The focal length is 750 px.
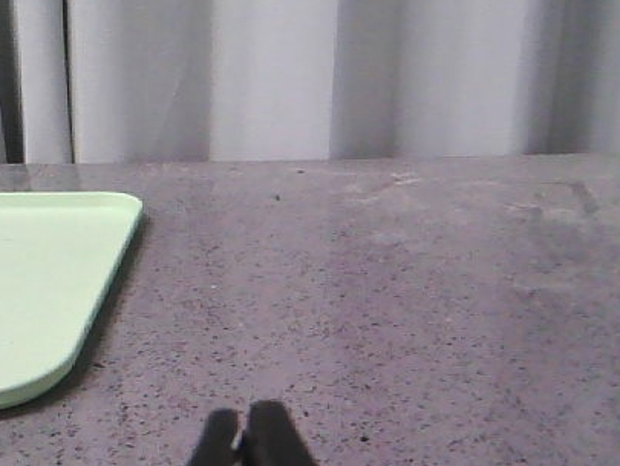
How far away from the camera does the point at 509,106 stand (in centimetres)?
67.6

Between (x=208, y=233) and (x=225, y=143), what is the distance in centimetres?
20.9

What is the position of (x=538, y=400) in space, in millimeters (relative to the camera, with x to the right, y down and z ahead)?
(91, 68, 312)

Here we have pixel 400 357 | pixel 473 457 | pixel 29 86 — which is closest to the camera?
pixel 473 457

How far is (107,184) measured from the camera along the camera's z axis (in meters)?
0.60

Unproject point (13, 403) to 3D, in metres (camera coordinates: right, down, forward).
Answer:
(-0.118, 0.068, 0.291)

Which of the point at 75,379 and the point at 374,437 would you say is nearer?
the point at 374,437

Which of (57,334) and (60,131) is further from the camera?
(60,131)

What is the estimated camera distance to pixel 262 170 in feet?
2.10

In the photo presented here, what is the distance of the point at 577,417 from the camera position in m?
0.30

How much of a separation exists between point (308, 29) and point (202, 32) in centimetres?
9.0

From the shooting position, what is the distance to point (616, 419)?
11.84 inches

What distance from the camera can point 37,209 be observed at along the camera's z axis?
20.70 inches

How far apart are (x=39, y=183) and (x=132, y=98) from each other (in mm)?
117

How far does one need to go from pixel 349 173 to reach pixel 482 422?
1.168ft

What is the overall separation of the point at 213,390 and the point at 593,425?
0.15 m

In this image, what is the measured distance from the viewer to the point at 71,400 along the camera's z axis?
0.991ft

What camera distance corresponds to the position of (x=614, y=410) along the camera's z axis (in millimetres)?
308

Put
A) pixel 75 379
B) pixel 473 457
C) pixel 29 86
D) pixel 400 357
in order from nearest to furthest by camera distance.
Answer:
pixel 473 457
pixel 75 379
pixel 400 357
pixel 29 86

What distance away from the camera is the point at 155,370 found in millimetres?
327

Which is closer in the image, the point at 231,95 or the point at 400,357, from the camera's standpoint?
the point at 400,357

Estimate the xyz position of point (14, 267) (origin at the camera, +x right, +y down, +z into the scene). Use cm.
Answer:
(-17.2, 2.0, 42.7)

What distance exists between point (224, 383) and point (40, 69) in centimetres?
43.1
